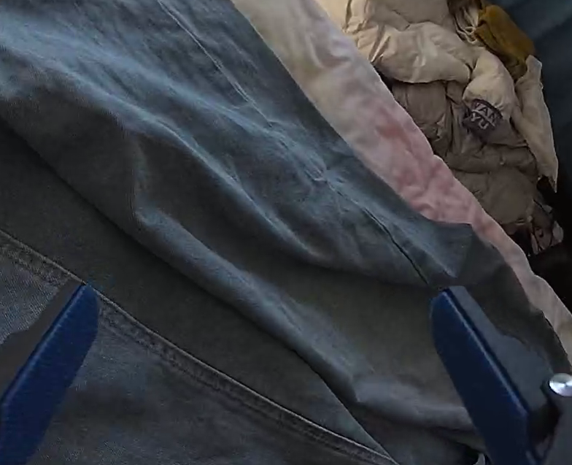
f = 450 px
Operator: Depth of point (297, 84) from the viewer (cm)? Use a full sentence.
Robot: From the lens, point (297, 84) is about 37.4 cm away.
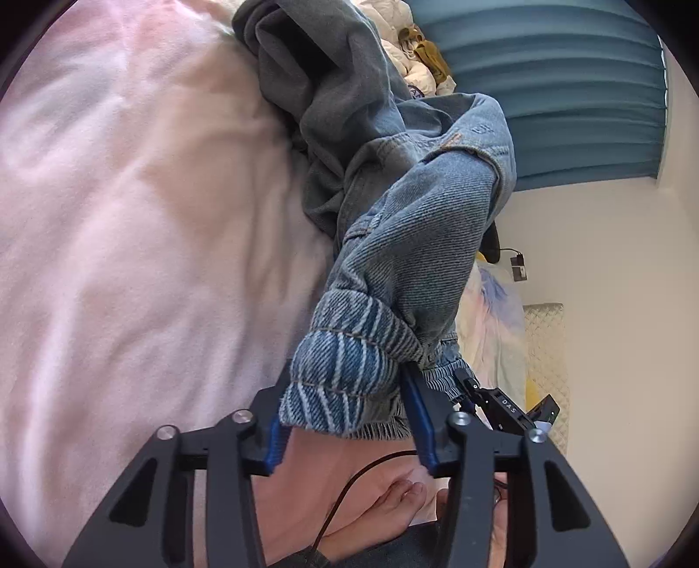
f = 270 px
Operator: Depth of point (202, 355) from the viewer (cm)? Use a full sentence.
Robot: From the lens, point (202, 355) is about 10.6 cm away.
